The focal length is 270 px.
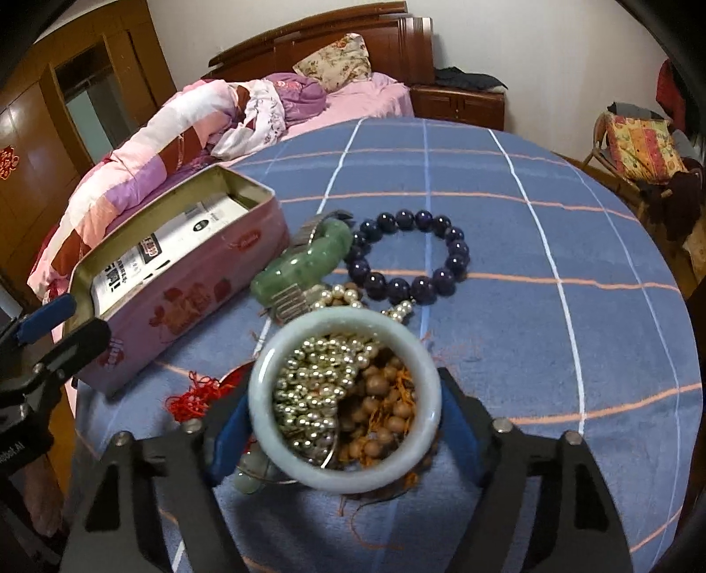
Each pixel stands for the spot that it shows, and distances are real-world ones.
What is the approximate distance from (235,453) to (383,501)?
0.216 ft

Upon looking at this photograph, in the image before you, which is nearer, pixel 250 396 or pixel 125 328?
pixel 250 396

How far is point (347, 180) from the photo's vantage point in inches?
9.58

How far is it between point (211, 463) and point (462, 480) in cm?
9.9

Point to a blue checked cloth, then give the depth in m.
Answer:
(551, 220), 0.167 m

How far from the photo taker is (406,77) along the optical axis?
1151mm

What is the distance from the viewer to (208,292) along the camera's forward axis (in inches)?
6.38

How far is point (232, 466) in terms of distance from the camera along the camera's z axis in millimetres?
69

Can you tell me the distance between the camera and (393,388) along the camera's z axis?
109 mm

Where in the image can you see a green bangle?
(308, 259)

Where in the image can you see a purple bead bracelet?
[455,259]

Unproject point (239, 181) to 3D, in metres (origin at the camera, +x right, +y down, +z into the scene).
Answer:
(-0.095, -0.109, 0.216)

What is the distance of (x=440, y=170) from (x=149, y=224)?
303mm

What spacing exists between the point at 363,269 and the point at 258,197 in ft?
0.364

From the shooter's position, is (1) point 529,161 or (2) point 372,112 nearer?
(1) point 529,161

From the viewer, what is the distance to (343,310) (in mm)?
108

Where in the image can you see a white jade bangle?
(264, 422)

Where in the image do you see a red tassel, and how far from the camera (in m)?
[194,396], 0.110 m

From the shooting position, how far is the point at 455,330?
136mm

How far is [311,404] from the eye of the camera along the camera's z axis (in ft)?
0.302

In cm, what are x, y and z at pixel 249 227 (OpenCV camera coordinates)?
(-5.9, -4.7, 15.9)

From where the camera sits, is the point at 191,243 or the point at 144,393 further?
the point at 191,243
